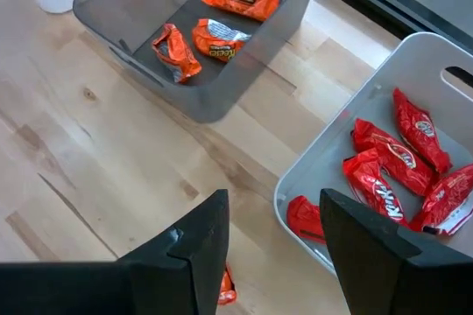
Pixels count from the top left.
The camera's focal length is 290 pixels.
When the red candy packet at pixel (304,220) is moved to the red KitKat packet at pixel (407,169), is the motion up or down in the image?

up

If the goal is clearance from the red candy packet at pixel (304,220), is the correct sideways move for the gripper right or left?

left

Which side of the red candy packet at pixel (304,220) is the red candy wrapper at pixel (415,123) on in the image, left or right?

right

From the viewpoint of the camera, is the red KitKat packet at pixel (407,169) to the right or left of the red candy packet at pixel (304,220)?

right

